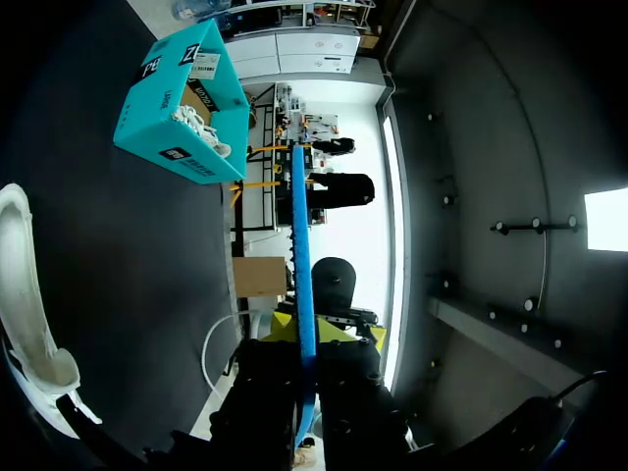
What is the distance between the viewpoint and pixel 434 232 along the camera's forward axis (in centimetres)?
291.2

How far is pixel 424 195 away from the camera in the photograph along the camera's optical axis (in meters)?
2.914

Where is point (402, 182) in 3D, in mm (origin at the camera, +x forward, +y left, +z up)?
(2859, -1382, 893)

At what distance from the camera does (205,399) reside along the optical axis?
0.437 metres

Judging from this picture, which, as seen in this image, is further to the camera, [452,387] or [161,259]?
[452,387]

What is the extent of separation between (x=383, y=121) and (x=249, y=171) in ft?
8.435

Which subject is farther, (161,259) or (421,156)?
(421,156)

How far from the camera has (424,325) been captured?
9.633 ft

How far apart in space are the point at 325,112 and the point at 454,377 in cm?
498.0

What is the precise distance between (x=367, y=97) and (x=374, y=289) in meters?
3.425

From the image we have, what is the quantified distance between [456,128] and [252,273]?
3.507m

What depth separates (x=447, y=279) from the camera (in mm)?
2754

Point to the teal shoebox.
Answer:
[186,103]

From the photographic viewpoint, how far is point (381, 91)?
2.795 meters

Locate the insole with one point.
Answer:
[302,276]

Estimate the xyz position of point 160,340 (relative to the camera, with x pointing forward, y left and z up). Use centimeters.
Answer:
(32.8, 33.6, -22.3)

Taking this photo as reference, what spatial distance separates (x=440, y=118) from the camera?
2491 mm

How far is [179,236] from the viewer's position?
0.468 metres

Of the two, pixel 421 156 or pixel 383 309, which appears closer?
pixel 421 156
